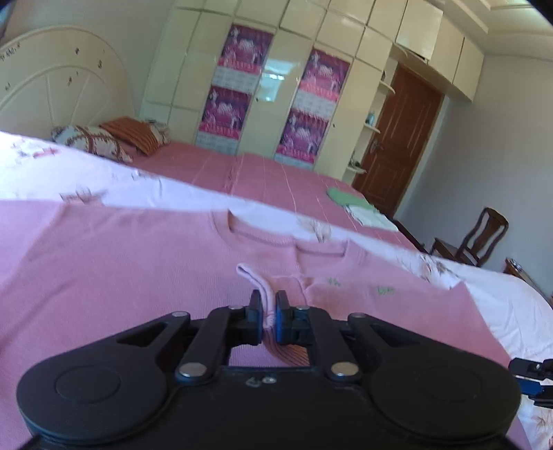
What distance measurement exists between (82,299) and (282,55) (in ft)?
7.639

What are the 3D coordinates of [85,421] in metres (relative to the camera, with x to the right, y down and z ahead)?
(-0.042, 0.042, 0.035)

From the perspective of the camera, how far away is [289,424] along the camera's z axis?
0.143 feet

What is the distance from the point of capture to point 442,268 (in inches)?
15.42

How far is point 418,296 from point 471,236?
2501 mm

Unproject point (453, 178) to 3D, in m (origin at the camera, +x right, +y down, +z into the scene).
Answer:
(2.126, -0.670, 2.397)

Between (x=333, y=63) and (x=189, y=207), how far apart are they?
2.284 m

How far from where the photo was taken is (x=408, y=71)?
2.275 metres

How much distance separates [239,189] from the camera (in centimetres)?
111.7

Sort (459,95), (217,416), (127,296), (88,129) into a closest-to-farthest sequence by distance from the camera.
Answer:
(217,416), (127,296), (88,129), (459,95)

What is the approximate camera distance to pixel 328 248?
316 mm

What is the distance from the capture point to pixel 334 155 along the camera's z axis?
92.58 inches

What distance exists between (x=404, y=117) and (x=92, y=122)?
3.124 meters

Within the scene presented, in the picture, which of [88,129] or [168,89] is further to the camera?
[168,89]

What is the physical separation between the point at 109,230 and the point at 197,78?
2.173m

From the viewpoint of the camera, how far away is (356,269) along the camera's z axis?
29.5cm

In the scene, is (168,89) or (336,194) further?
(168,89)

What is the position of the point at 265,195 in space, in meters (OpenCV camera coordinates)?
(-0.022, -0.176, 1.126)

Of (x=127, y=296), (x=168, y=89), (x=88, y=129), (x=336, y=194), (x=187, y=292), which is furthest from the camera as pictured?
(x=168, y=89)

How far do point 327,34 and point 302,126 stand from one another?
0.932 metres

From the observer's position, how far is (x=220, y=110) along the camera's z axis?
2.029 m

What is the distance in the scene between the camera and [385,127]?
263.8 cm

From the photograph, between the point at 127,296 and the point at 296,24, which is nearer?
the point at 127,296
